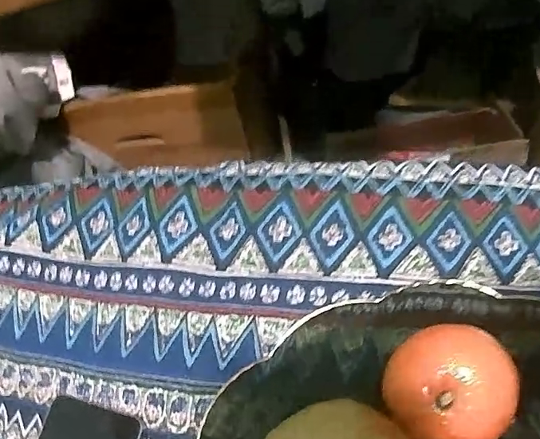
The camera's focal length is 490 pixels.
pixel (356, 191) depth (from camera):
31.3 centimetres.
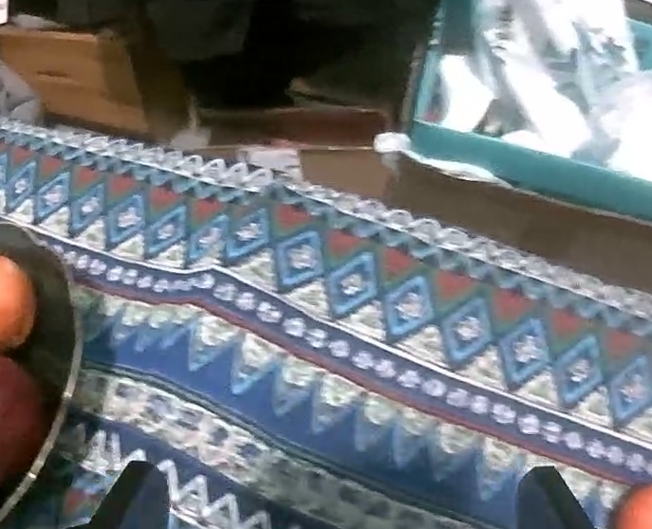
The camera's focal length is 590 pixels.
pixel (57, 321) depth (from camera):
31.4 centimetres.
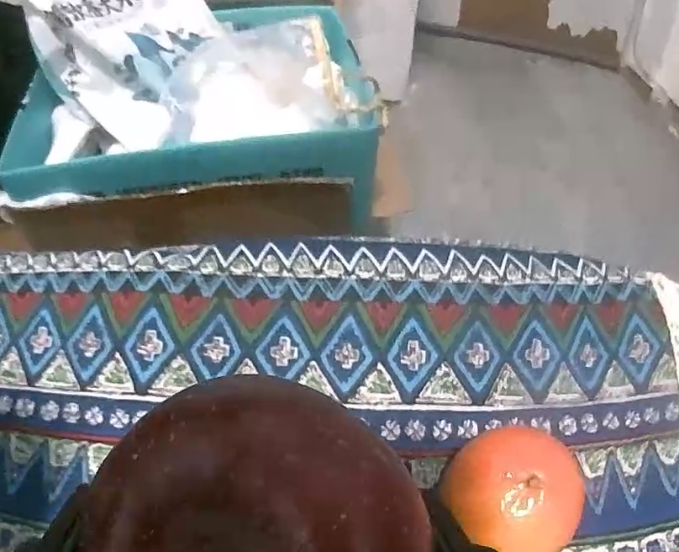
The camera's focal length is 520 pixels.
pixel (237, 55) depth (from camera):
43.4 centimetres.
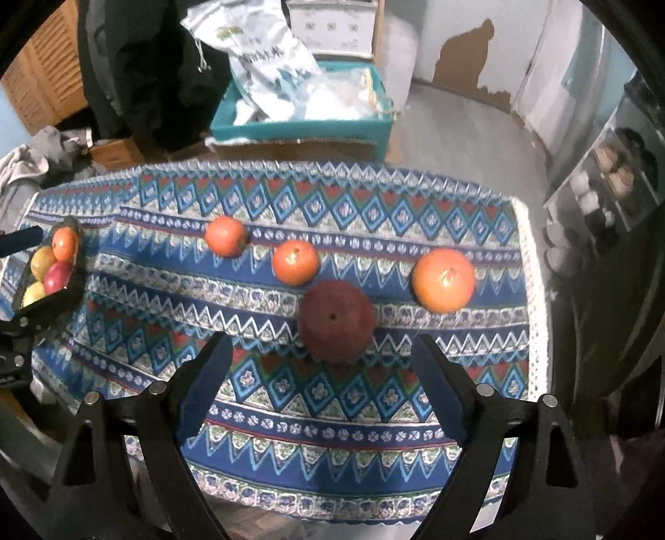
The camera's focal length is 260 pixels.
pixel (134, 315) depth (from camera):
24.5 centimetres.
